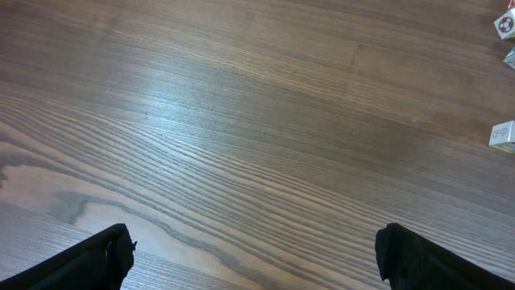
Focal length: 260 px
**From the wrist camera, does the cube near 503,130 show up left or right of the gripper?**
right

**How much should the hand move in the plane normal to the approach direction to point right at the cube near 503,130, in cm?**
right 32.9 / down 6.2

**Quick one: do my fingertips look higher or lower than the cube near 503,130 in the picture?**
lower

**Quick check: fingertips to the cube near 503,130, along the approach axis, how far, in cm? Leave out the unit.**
25.1

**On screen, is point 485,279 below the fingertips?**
yes

